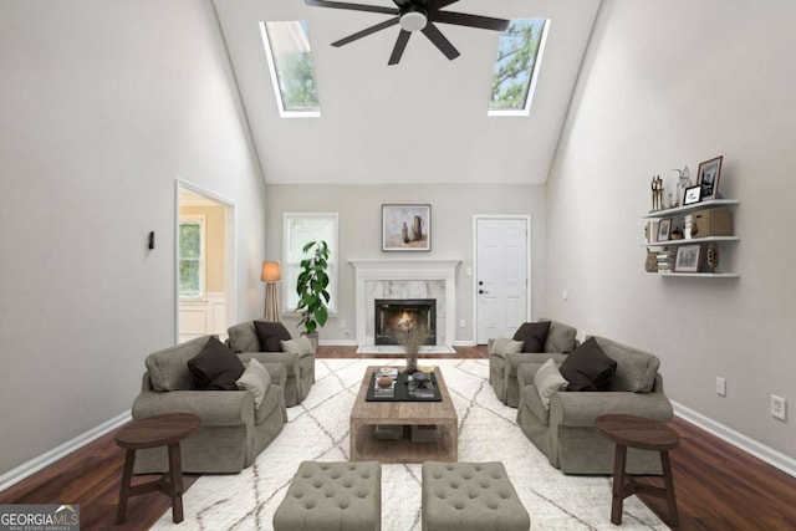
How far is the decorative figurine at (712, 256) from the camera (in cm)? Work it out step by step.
Edges: (712, 243), (712, 272)
Actual size ~ 23.3 cm
Apparent size = 272 - 243 = 29 px
Focal length ~ 400 px
Distance = focal length * actual size / apparent size = 400 * 23.3 / 29 = 321.4 cm
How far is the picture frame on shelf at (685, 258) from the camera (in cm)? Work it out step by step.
Edges: (687, 245), (687, 272)
Actual size ~ 23.5 cm
Apparent size = 272 - 245 = 27 px
Distance = focal length * actual size / apparent size = 400 * 23.5 / 27 = 348.1 cm
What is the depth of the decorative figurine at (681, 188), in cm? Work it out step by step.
Edges: (682, 166), (683, 204)
Actual size ~ 33.0 cm
Apparent size = sqrt((683 - 682)**2 + (204 - 166)**2) = 38 px
Distance = focal length * actual size / apparent size = 400 * 33.0 / 38 = 347.4 cm
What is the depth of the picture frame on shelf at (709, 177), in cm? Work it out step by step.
Edges: (713, 157), (707, 200)
Actual size ~ 34.2 cm
Apparent size = sqrt((713 - 707)**2 + (200 - 157)**2) = 43 px
Distance = focal length * actual size / apparent size = 400 * 34.2 / 43 = 318.1 cm
